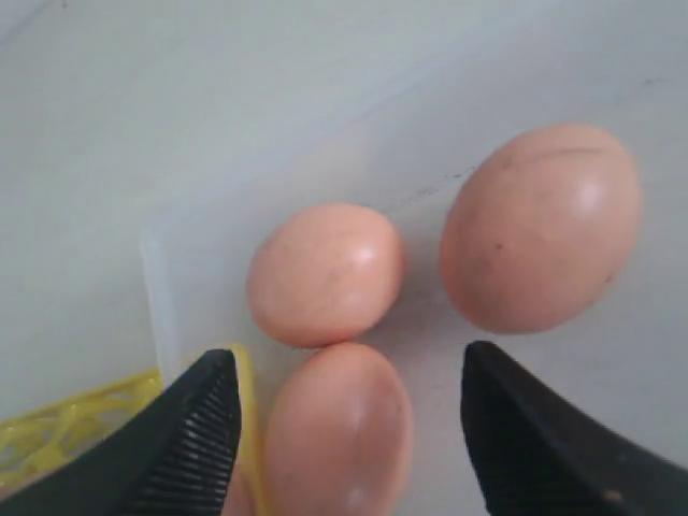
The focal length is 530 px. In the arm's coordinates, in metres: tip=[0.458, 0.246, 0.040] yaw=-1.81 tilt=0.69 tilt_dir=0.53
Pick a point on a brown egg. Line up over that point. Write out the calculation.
Brown egg: at (539, 237)
Where the gripper would land: (403, 371)
Error right in the image ≈ 0.039 m
Error up in the image ≈ 0.034 m
Image right, in the arm's axes = (cos(yaw), sin(yaw)) = (cos(-1.81), sin(-1.81)) = (-0.237, -0.972)
Image up, in the arm's axes = (-sin(yaw), cos(yaw)) = (0.972, -0.237)
Move = error right * image right + error up * image up = 0.039 * (-0.237, -0.972) + 0.034 * (0.972, -0.237) = (0.024, -0.046) m
Target = tip + move = (0.458, 0.246) + (0.024, -0.046) = (0.482, 0.200) m
Length of the move = sqrt(0.024^2 + (-0.046)^2) = 0.052 m
Lined up already (within 0.02 m)? 0.052 >= 0.02, so no
